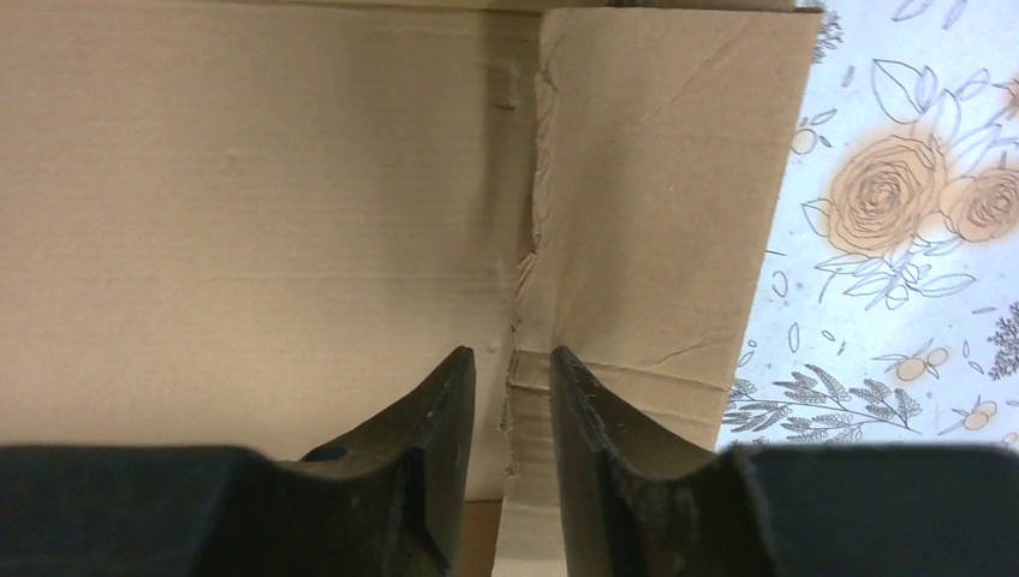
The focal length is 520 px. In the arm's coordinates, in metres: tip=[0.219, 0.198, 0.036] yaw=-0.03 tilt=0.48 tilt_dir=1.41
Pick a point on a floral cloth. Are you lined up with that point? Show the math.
Floral cloth: pixel (879, 361)
Spot straight below the gripper: (505, 308)
Error right in the image: about 0.147 m
Error up in the image: about -0.030 m
Image right, in the arm's axes = (cos(yaw), sin(yaw)) = (cos(-0.03), sin(-0.03)) = (1.000, -0.030)
Image up, in the arm's axes = (-sin(yaw), cos(yaw)) = (0.030, 1.000)
Move = error right * image right + error up * image up = 0.147 * (1.000, -0.030) + (-0.030) * (0.030, 1.000) = (0.146, -0.034) m
Target = tip + move = (0.219, 0.198) + (0.146, -0.034) = (0.365, 0.164) m
Length of the move = sqrt(0.146^2 + (-0.034)^2) = 0.150 m
Lined up (within 0.02 m)? 0.150 >= 0.02, so no
